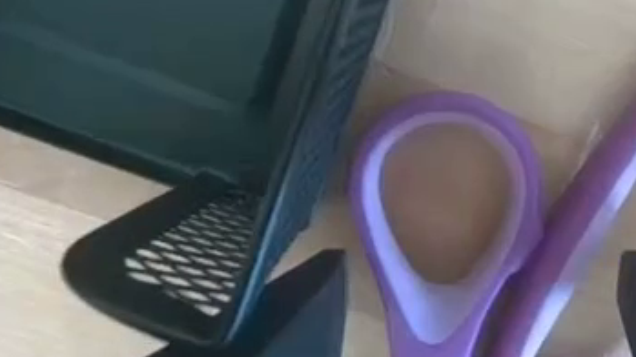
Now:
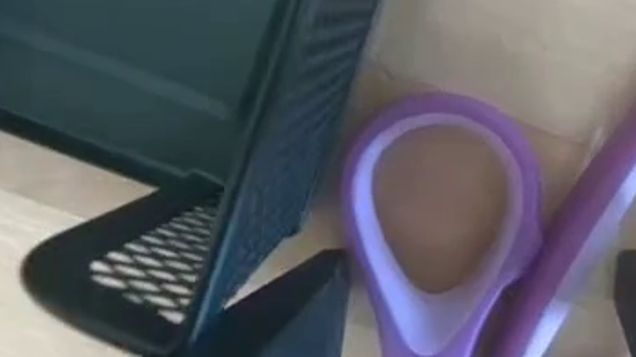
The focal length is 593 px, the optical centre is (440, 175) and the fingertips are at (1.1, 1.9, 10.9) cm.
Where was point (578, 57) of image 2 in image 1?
[575, 56]
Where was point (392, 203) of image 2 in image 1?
[398, 198]
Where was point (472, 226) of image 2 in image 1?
[476, 220]
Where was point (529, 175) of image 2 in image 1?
[530, 171]
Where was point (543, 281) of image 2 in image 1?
[544, 272]
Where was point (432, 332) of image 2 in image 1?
[438, 321]
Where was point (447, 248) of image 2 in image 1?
[451, 241]
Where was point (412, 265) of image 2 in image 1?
[418, 257]
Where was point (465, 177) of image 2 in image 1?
[467, 173]
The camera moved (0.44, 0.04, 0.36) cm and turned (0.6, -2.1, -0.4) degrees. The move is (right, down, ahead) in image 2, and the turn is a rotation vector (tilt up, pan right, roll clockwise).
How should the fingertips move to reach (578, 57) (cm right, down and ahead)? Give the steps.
Same point in image 1: (575, 56)
Lens distortion: small
Corrected for the turn = (575, 56) rotated by (-0.6, 2.1, 0.4) degrees = (599, 62)
Shift in x = 599 - 578 = 21 px
Pixels from centre = 599 - 440 = 159 px
Depth = (focal length · move right - pixels from centre · move ahead) / shift = (593 · 0.44 - 159 · 0.36) / 21 = (260.92 - 57.24) / 21 = 203.68 / 21 = 9.7 cm
Right of the camera = (x - centre x) · depth / focal length = (578 - 440) · 9.7 / 593 = 2.3 cm
Down from the camera = (y - centre y) · depth / focal length = (57 - 175) · 9.7 / 593 = -1.9 cm
From the fingertips = (right, down, depth) - fingertips = (2.3, -1.9, 9.7) - (1.1, 1.9, 10.9) = (1.2, -3.8, -1.2) cm
If I closed now, would that point be between the fingertips? no
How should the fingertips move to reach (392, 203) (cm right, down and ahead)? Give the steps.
Same point in image 1: (398, 198)
Lens distortion: small
Corrected for the turn = (398, 198) rotated by (-0.6, 2.1, 0.4) degrees = (420, 204)
Shift in x = 420 - 392 = 28 px
Pixels from centre = 420 - 440 = -20 px
Depth = (focal length · move right - pixels from centre · move ahead) / shift = (593 · 0.44 - (-20) · 0.36) / 28 = (260.92 - (-7.2)) / 28 = 268.12 / 28 = 9.6 cm
Right of the camera = (x - centre x) · depth / focal length = (392 - 440) · 9.6 / 593 = -0.8 cm
Down from the camera = (y - centre y) · depth / focal length = (203 - 175) · 9.6 / 593 = 0.5 cm
From the fingertips = (right, down, depth) - fingertips = (-0.8, 0.5, 9.6) - (1.1, 1.9, 10.9) = (-1.9, -1.4, -1.3) cm
If I closed now, would that point be between the fingertips? maybe
